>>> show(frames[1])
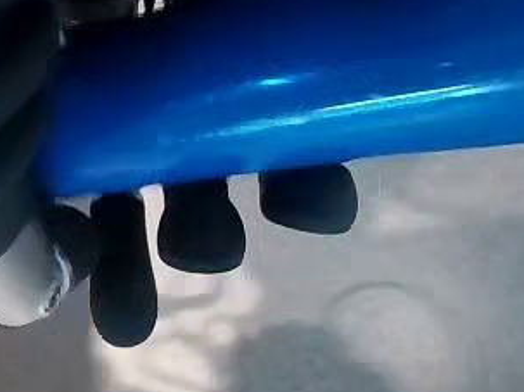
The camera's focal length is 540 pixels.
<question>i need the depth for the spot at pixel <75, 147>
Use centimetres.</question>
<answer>10.0 cm</answer>
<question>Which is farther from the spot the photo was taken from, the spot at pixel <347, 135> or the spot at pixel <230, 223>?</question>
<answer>the spot at pixel <230, 223></answer>
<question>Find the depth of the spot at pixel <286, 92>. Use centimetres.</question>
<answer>9.5 cm</answer>
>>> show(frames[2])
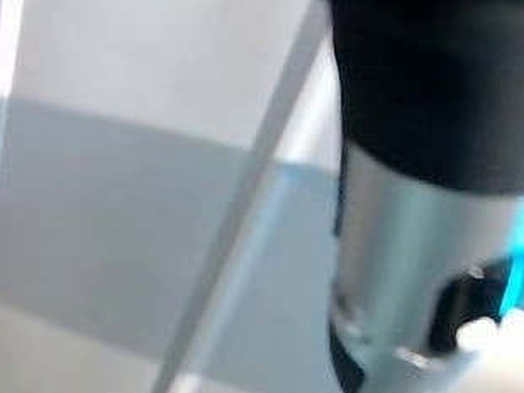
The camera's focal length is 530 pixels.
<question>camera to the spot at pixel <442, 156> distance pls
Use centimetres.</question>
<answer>6.8 cm</answer>
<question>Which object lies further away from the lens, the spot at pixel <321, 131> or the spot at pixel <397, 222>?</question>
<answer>the spot at pixel <321, 131></answer>
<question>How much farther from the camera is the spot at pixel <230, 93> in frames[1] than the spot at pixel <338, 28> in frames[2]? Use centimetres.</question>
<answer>2.8 cm</answer>
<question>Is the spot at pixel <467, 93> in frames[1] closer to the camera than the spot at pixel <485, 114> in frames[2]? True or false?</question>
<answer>false</answer>
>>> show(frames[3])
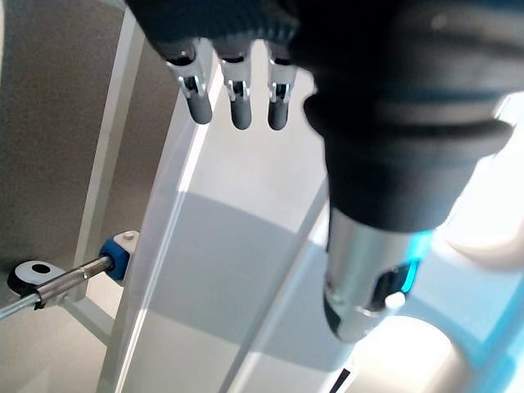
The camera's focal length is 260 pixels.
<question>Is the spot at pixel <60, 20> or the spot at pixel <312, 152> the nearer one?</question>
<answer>the spot at pixel <312, 152></answer>
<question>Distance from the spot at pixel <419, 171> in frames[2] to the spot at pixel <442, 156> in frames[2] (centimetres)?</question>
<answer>0.4 cm</answer>
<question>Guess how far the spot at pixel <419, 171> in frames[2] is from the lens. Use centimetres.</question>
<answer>7.1 cm</answer>
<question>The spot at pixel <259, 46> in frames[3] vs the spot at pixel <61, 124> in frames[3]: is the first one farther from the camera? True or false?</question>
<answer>false</answer>
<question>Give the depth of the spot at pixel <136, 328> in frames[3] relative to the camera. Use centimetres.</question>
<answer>28.8 cm</answer>
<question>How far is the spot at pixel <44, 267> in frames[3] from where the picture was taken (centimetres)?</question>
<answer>59.0 cm</answer>
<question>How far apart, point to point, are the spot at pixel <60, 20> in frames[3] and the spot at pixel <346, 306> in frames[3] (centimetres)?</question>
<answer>62.0 cm</answer>
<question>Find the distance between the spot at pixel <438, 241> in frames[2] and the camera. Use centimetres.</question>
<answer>7.7 cm</answer>
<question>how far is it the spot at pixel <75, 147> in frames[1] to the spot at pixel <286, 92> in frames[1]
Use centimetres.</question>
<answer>3.9 cm</answer>
